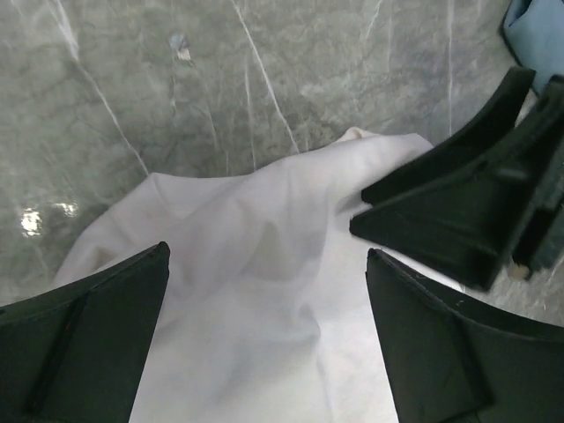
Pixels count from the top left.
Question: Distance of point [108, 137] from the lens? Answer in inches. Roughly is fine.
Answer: Approximately 7 in.

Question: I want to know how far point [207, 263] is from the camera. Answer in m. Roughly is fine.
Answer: Approximately 0.22 m.

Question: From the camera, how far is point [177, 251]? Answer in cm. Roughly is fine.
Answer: Approximately 21 cm.

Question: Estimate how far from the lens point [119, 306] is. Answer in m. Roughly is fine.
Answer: Approximately 0.10 m.

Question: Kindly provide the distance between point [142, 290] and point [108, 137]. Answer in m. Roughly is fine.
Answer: Approximately 0.11 m.

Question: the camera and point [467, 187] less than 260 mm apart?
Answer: Yep.

